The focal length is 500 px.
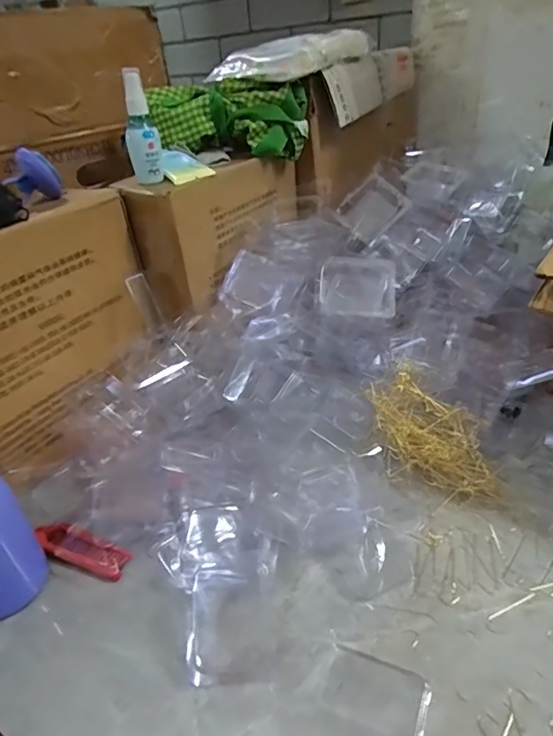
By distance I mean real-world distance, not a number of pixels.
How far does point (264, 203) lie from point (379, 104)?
0.290m

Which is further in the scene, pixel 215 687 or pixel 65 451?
pixel 65 451

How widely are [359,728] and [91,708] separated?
7.71 inches

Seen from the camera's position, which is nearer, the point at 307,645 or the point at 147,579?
the point at 307,645

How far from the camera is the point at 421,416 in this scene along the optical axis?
0.529 metres

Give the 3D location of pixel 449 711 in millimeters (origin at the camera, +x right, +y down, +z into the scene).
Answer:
(120, 239, 350)

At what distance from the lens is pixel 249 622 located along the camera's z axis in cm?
41.8

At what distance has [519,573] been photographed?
43.6cm

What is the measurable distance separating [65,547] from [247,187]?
0.497 m

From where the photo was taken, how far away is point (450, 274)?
693 millimetres

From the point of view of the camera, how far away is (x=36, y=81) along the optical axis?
0.761 metres

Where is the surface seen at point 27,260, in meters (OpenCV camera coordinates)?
(-0.254, -0.110, 0.515)

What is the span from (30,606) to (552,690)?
0.426 m

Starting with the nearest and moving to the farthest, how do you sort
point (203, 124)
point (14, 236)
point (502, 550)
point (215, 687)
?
point (215, 687)
point (502, 550)
point (14, 236)
point (203, 124)

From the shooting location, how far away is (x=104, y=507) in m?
0.475

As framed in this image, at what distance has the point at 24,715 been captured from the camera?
374 millimetres

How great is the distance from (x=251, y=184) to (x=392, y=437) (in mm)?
398

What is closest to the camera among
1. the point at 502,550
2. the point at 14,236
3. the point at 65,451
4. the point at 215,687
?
the point at 215,687

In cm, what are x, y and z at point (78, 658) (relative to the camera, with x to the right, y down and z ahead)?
(-16.1, 23.6, 40.9)

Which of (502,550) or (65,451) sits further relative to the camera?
(65,451)

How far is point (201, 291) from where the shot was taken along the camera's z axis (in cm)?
64.9

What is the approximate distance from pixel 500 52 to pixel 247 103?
18.59 inches

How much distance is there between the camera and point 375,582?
0.437 metres
